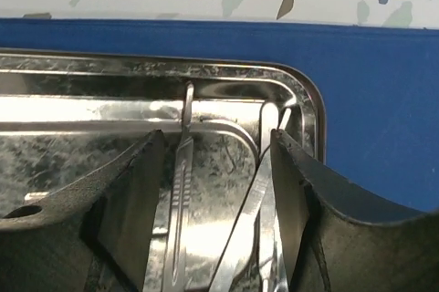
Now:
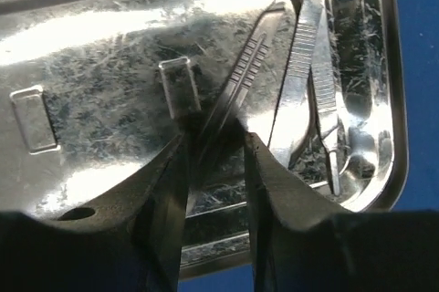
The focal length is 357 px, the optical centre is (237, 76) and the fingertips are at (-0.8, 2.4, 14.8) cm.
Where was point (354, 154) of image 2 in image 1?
[281, 284]
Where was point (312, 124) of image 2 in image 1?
[253, 255]
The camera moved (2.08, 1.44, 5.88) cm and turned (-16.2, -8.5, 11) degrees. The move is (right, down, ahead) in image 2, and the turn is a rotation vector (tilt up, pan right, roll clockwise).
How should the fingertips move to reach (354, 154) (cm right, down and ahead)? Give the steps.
In image 1: (281, 284)
Lens distortion: small
Corrected for the turn = (281, 284) rotated by (16.2, 8.5, -11) degrees = (356, 155)
Shift in x = 356 - 354 = 2 px, too small to triangulate
Depth ≈ 16.4 cm
Right of the camera = (x - centre x) * depth / focal length = (354 - 237) * 16.4 / 357 = 5.4 cm
Down from the camera = (y - centre y) * depth / focal length = (154 - 76) * 16.4 / 357 = 3.6 cm
From the fingertips = (right, down, depth) - fingertips = (5.4, 3.6, 16.4) - (-0.8, 2.4, 14.8) = (6.2, 1.2, 1.6) cm
If I closed now, would that point be between the fingertips? no
